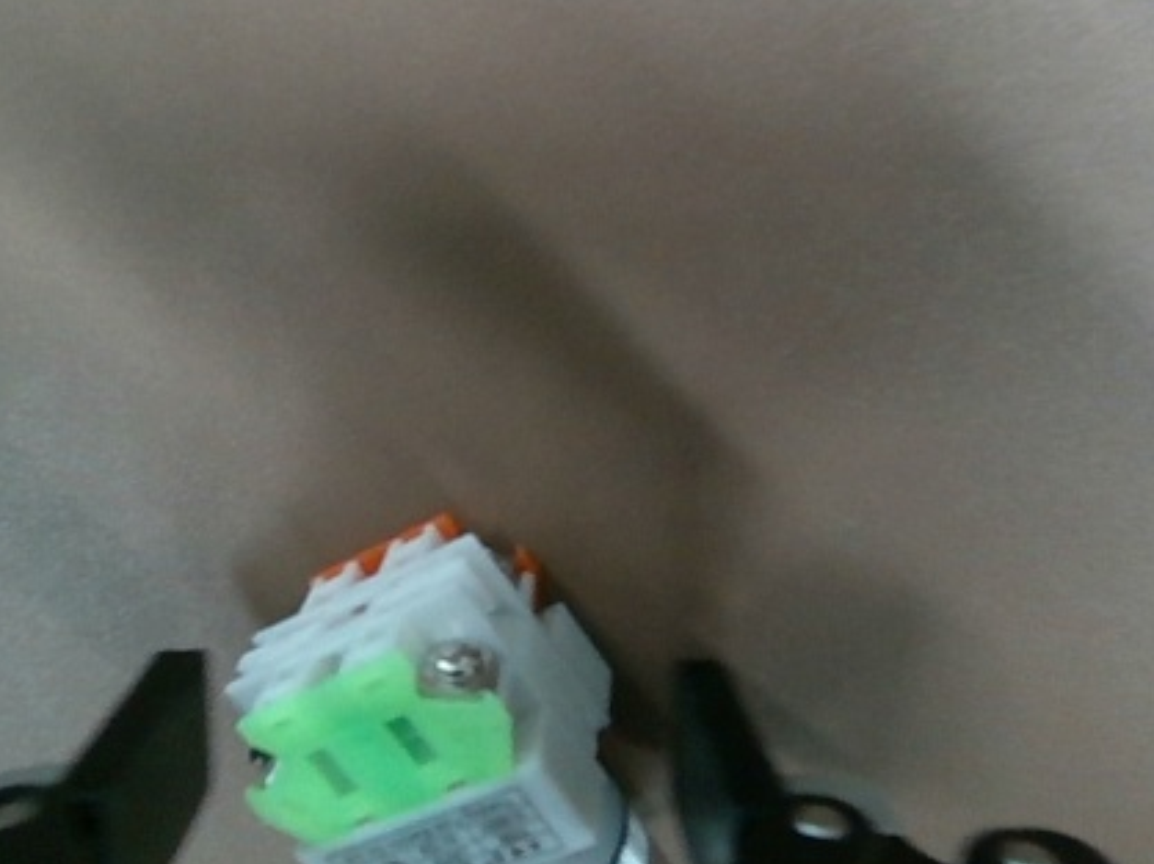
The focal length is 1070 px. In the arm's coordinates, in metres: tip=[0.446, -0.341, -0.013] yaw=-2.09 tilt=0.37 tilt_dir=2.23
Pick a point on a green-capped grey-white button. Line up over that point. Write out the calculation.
Green-capped grey-white button: pixel (429, 766)
Spot straight below the gripper: (438, 701)
Error right in the image: about 0.006 m
Error up in the image: about 0.021 m, after correcting for the viewing angle (in raw pixels, the point is below the landing spot)
Image right, in the arm's axes = (cos(yaw), sin(yaw)) = (cos(-2.09), sin(-2.09)) = (-0.496, -0.868)
Image up, in the arm's axes = (-sin(yaw), cos(yaw)) = (0.868, -0.496)
Move = error right * image right + error up * image up = 0.006 * (-0.496, -0.868) + 0.021 * (0.868, -0.496) = (0.015, -0.016) m
New position = tip + move = (0.446, -0.341) + (0.015, -0.016) = (0.461, -0.357) m
Distance to move = sqrt(0.015^2 + (-0.016)^2) = 0.022 m
Already lined up (within 0.02 m)? 0.022 >= 0.02, so no
